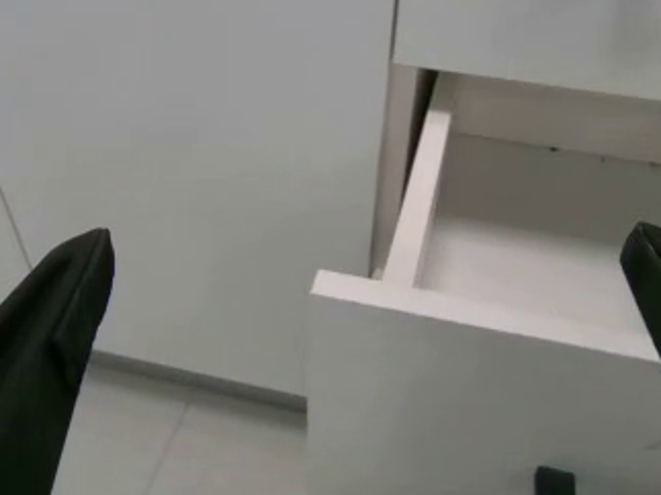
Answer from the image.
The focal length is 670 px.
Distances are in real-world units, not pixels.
What distance separates point (455, 144) from point (596, 31)?
27.7 cm.
Distance of point (242, 234) relative to point (483, 250)?
22.4 cm.
So is point (39, 166) further from the camera than 30 cm, would you say? Write 1 for yes and 0 for no.
1
In the actual world, point (39, 166) is how far from point (361, 328)?
45.1 cm.
Checking: how far is point (455, 144) from my camera right now?
73.2 cm.
What's the depth to point (365, 127)?
54.1 cm.
Depth estimate for point (242, 234), please.
63.9 cm.
How much further from the lens than point (361, 328) is point (596, 31)?
12.9 cm.
